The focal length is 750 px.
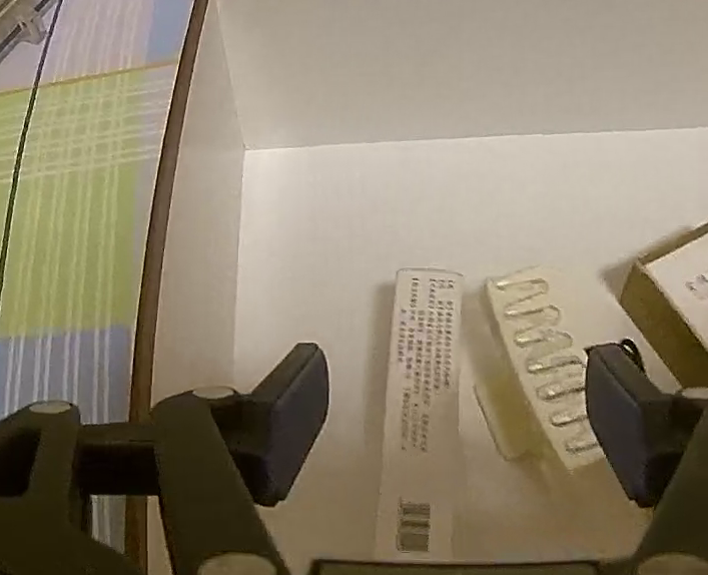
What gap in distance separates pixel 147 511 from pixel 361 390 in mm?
153

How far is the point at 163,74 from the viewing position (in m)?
0.421

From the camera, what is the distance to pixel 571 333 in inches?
10.73

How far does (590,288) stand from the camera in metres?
0.332

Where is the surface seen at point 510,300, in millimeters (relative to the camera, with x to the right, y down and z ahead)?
(59, 5, 279)

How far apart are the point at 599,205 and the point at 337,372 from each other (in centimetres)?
15.5

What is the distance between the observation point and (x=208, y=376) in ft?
0.879

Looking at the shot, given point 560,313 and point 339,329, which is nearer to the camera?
point 560,313

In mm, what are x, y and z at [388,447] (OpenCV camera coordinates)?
(11, 57, 260)

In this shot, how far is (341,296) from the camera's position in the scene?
337 mm

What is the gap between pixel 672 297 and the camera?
0.287m

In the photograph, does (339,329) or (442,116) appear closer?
(339,329)

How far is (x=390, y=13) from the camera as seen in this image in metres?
0.311

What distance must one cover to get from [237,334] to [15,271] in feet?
0.407

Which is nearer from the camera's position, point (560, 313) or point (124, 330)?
point (560, 313)

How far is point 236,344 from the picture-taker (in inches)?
12.83

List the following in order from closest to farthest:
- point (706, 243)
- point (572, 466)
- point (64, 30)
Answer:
1. point (572, 466)
2. point (706, 243)
3. point (64, 30)

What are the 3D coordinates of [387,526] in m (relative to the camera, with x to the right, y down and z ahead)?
(0.009, 0.082, 0.247)

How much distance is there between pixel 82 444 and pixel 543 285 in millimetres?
219

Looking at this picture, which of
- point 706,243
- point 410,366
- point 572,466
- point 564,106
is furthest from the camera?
point 564,106

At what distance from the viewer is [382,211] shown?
36.2 centimetres

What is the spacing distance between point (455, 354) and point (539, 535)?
7.9cm

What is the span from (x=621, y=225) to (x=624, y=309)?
0.163ft
